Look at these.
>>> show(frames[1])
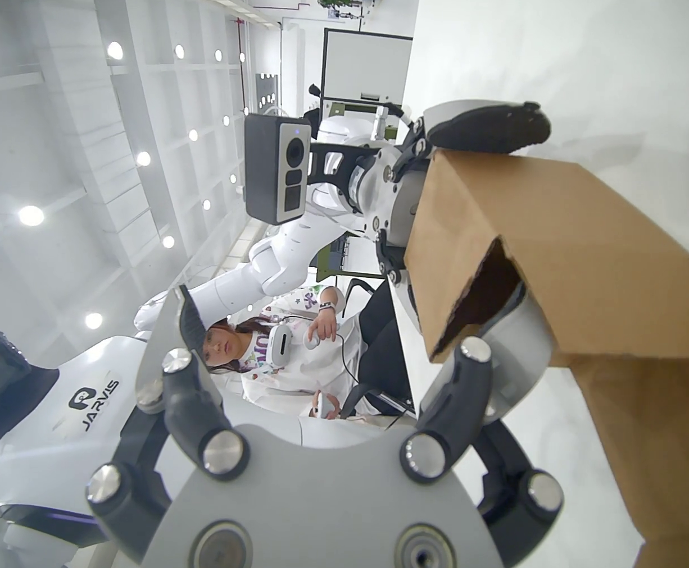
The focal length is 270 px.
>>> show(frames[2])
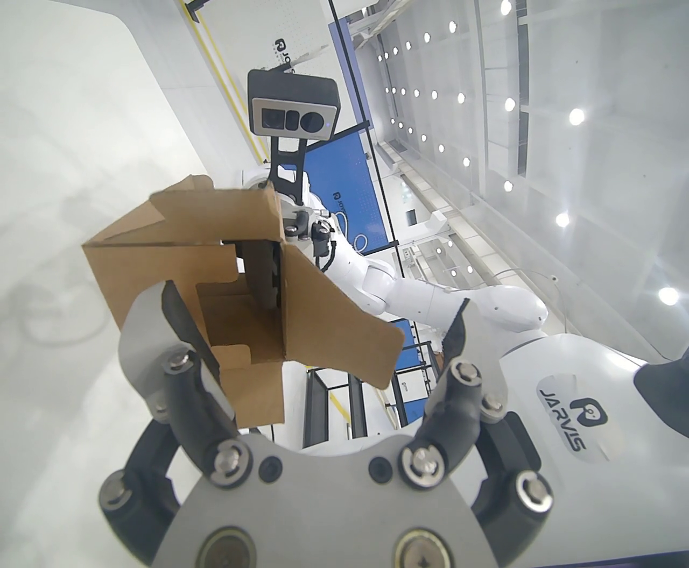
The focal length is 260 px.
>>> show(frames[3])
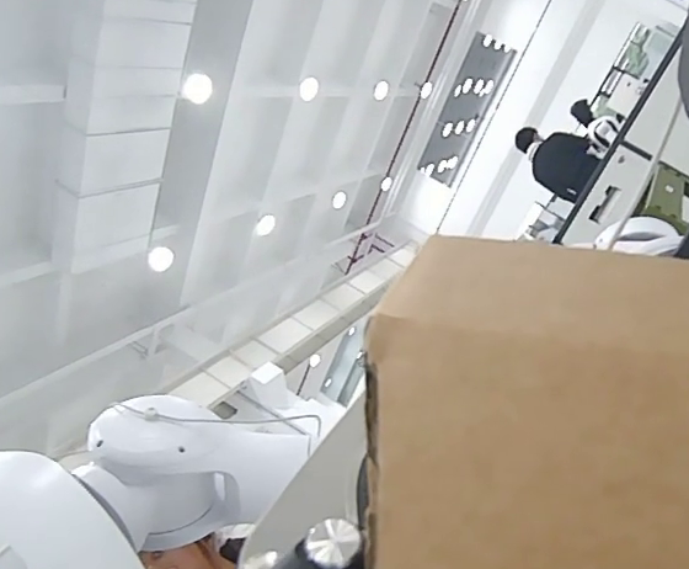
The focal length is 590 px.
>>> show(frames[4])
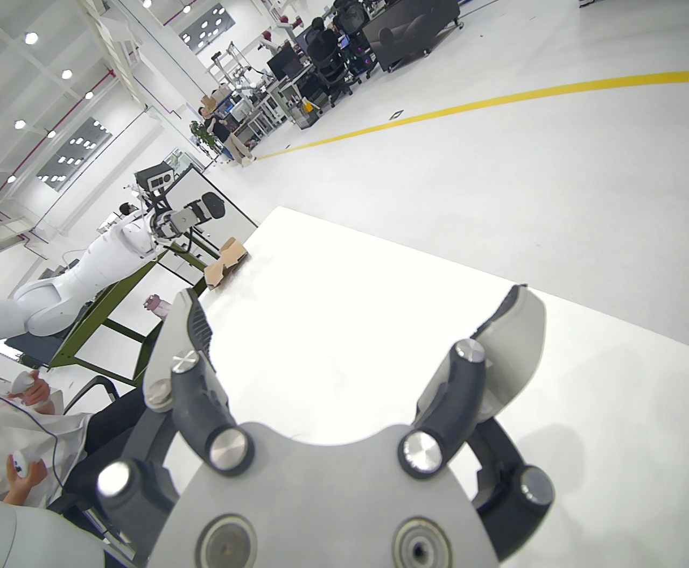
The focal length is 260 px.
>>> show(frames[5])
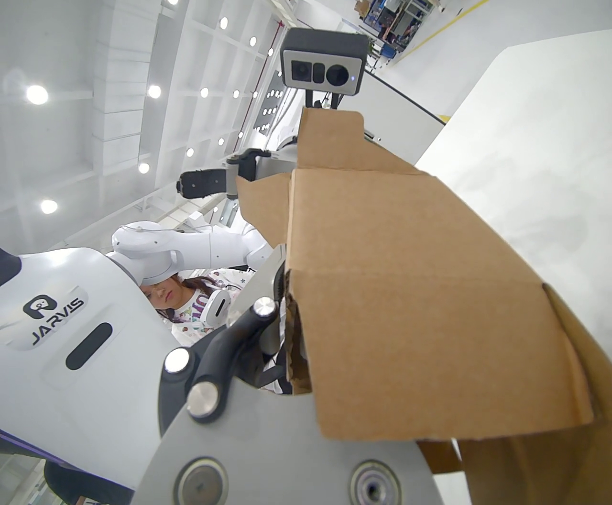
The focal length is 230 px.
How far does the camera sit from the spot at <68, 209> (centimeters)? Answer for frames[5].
Roughly 339.3 cm.
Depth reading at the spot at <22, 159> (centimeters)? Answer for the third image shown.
426.2 cm or so.
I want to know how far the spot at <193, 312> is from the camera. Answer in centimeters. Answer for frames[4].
The spot at <193, 312> sits about 9.6 cm away.
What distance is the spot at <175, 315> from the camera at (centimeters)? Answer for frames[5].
Somewhere near 84.4 cm.
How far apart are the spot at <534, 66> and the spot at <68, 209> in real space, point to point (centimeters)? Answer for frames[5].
I get 517.1 cm.
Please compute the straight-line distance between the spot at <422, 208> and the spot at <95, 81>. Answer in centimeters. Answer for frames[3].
Looks like 339.9 cm.
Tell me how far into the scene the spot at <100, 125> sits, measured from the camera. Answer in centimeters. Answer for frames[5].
Depth: 335.5 cm.
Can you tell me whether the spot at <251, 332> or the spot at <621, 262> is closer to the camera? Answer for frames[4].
The spot at <251, 332> is nearer the lens.
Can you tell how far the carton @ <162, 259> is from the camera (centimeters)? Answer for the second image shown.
Roughly 11.1 cm from the viewpoint.
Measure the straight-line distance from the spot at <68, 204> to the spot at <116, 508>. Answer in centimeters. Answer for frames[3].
Approximately 454.8 cm.
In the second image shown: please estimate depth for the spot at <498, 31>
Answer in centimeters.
Depth: 335.0 cm.
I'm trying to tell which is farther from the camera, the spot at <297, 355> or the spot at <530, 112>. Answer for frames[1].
The spot at <297, 355> is the farther one.
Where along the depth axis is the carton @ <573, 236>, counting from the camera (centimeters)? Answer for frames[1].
Somewhere near 9.0 cm.
